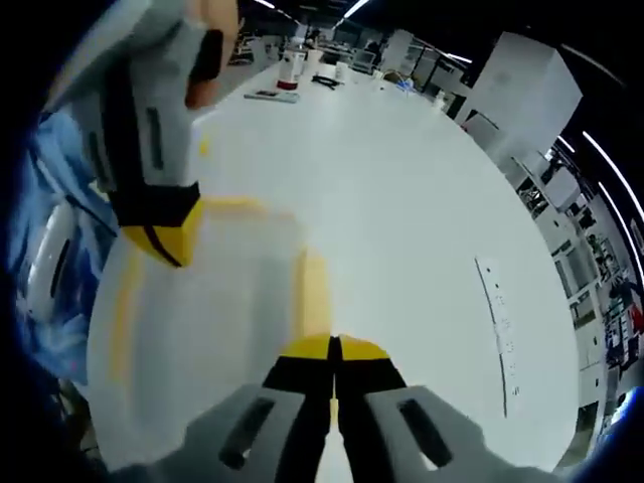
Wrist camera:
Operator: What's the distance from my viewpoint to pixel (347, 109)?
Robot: 55.6cm
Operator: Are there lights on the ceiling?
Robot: Yes, there are bright strip lights overhead.
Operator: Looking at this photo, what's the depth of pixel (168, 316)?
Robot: 15.4cm
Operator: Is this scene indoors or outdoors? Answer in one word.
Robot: Indoors
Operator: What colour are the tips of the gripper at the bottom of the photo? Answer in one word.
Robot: Yellow
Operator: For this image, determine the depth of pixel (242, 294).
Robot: 19.2cm
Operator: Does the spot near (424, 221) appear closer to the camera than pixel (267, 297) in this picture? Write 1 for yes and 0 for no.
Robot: 0
